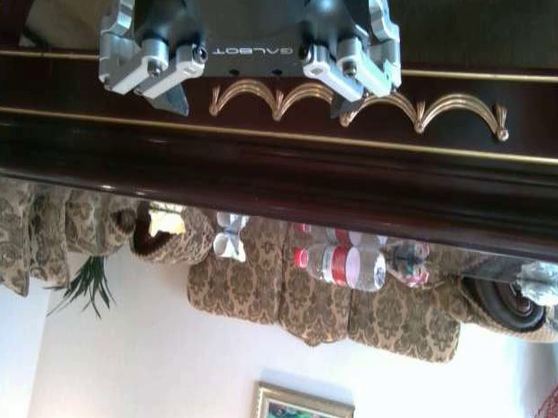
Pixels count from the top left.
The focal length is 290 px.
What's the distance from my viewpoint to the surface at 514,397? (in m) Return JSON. {"estimate_m": 2.250}
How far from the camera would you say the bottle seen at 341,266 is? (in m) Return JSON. {"estimate_m": 0.624}
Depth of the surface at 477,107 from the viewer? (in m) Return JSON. {"estimate_m": 0.429}
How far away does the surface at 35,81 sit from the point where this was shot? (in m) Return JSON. {"estimate_m": 0.583}
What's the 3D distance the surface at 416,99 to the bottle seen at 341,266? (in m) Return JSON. {"estimate_m": 0.292}
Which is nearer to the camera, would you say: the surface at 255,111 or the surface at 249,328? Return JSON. {"estimate": "surface at 255,111"}
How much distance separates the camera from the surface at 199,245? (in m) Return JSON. {"estimate_m": 2.122}
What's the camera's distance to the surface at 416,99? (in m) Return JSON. {"estimate_m": 0.449}
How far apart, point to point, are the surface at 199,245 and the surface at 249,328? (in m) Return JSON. {"estimate_m": 0.824}
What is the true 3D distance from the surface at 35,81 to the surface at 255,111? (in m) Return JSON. {"estimate_m": 0.471}
